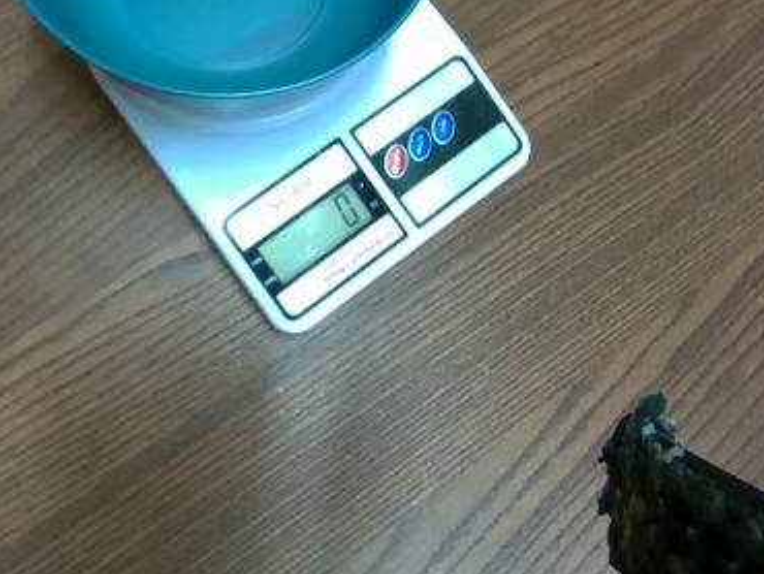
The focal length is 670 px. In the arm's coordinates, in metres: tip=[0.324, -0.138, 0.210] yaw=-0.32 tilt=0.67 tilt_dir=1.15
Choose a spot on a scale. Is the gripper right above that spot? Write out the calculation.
Scale: pixel (323, 172)
Going straight down, the gripper lands at: (257, 393)
Error right in the image ≈ 0.027 m
Error up in the image ≈ 0.099 m
Image right, in the arm's axes = (cos(yaw), sin(yaw)) = (cos(-0.32), sin(-0.32)) = (0.949, -0.315)
Image up, in the arm's axes = (-sin(yaw), cos(yaw)) = (0.315, 0.949)
Move = error right · image right + error up · image up = 0.027 · (0.949, -0.315) + 0.099 · (0.315, 0.949) = (0.057, 0.085) m
New position = tip + move = (0.324, -0.138) + (0.057, 0.085) = (0.381, -0.053) m
Length of the move = √(0.057² + 0.085²) = 0.102 m
Lined up (within 0.02 m)? 0.102 ≥ 0.02, so no
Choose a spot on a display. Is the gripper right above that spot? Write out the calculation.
Display: pixel (337, 217)
Going straight down, the gripper lands at: (257, 393)
Error right in the image ≈ 0.034 m
Error up in the image ≈ 0.078 m
Image right, in the arm's axes = (cos(yaw), sin(yaw)) = (cos(-0.32), sin(-0.32)) = (0.949, -0.315)
Image up, in the arm's axes = (-sin(yaw), cos(yaw)) = (0.315, 0.949)
Move = error right · image right + error up · image up = 0.034 · (0.949, -0.315) + 0.078 · (0.315, 0.949) = (0.057, 0.063) m
New position = tip + move = (0.324, -0.138) + (0.057, 0.063) = (0.381, -0.075) m
Length of the move = √(0.057² + 0.063²) = 0.085 m
Lined up (within 0.02 m)? 0.085 ≥ 0.02, so no
